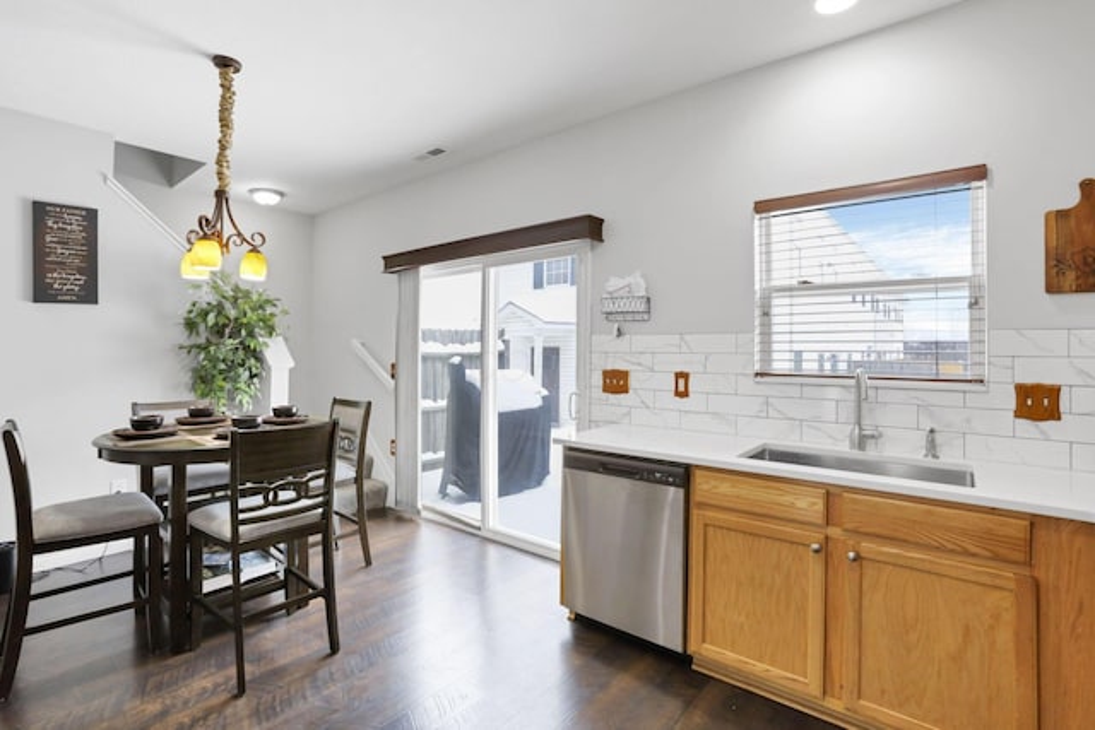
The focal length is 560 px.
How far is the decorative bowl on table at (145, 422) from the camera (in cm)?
254.3
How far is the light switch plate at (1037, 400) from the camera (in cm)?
201.4
